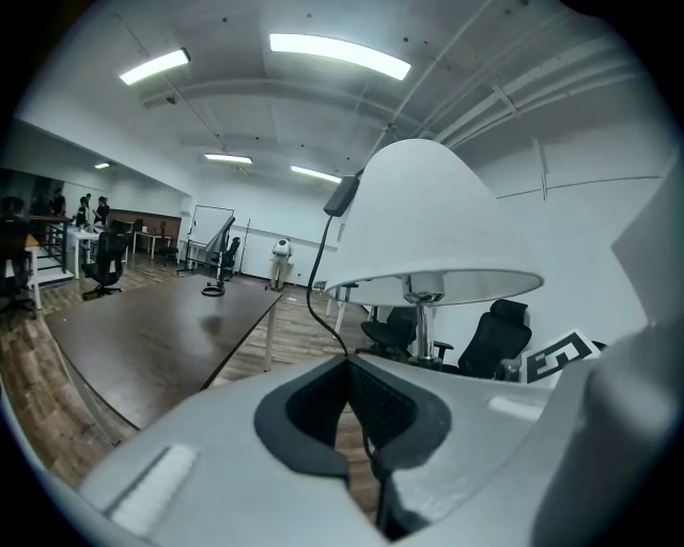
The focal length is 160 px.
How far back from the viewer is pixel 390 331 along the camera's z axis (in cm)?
180.2

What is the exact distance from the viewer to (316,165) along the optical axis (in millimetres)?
3321

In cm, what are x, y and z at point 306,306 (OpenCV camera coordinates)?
(-79.0, 62.9, 330.7)

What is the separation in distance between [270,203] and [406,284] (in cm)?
474.3

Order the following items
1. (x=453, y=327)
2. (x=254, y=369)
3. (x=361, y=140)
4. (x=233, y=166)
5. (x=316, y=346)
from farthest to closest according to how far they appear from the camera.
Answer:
(x=233, y=166)
(x=361, y=140)
(x=316, y=346)
(x=453, y=327)
(x=254, y=369)

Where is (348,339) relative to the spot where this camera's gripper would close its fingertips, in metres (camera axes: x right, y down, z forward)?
(0.068, 0.884, 2.195)

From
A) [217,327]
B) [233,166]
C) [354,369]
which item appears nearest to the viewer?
[354,369]

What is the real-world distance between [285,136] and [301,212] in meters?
1.972

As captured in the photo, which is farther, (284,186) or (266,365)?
(284,186)

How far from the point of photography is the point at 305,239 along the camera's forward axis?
436.1cm

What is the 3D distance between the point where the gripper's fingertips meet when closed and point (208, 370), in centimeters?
48.4

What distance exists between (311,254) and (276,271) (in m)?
1.179

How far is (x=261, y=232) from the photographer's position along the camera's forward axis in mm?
4022

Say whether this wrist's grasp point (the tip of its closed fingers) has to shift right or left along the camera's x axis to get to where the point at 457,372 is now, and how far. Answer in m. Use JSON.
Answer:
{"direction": "right", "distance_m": 0.987}

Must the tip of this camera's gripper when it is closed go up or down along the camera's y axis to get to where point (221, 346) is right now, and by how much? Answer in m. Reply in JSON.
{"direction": "down", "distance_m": 0.185}

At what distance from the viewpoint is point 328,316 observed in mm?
2967

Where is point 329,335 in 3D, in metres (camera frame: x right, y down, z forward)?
(-0.208, 0.881, 2.285)

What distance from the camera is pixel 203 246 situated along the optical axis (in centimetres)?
298.6

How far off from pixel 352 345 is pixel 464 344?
137.9cm

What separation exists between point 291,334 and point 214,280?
4.164 feet

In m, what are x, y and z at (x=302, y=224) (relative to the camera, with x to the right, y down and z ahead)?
(-1.125, -1.419, 4.260)

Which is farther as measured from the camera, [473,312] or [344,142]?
[344,142]

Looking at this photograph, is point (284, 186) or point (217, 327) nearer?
point (217, 327)

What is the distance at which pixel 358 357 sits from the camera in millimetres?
102

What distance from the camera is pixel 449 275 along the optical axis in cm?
19.9

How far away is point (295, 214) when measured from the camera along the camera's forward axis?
4.161 meters

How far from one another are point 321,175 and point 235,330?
11.075 ft
